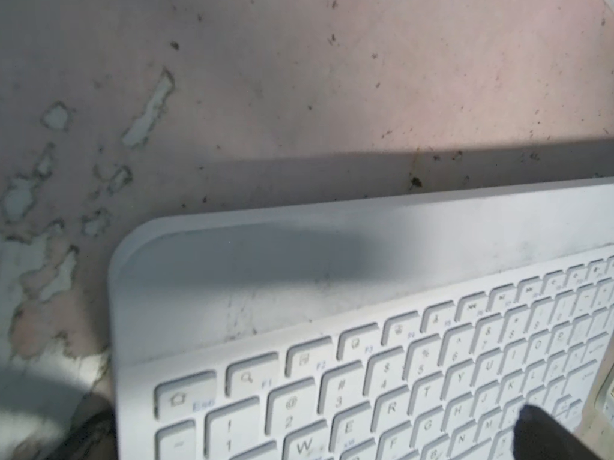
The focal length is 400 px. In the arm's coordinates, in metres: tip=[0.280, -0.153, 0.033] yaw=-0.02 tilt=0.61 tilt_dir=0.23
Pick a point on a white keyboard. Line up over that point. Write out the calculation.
White keyboard: at (338, 343)
Spot straight below the gripper: (274, 356)
Gap right in the image ≈ 0.021 m
Gap up in the image ≈ -0.005 m (measured in the arm's xy plane; from this camera angle, the point appears above the landing spot)
Image right, in the arm's axes = (cos(yaw), sin(yaw)) = (cos(-0.02), sin(-0.02)) = (1.000, -0.020)
Image up, in the arm's axes = (-sin(yaw), cos(yaw)) = (0.020, 1.000)
Move = gap right × image right + gap up × image up = 0.021 × (1.000, -0.020) + (-0.005) × (0.020, 1.000) = (0.021, -0.005) m
Target = tip + move = (0.280, -0.153) + (0.021, -0.005) = (0.301, -0.158) m
Length of the move = √(0.021² + (-0.005)²) = 0.022 m
Lined up to begin with (within 0.02 m)? 0.022 ≥ 0.02, so no
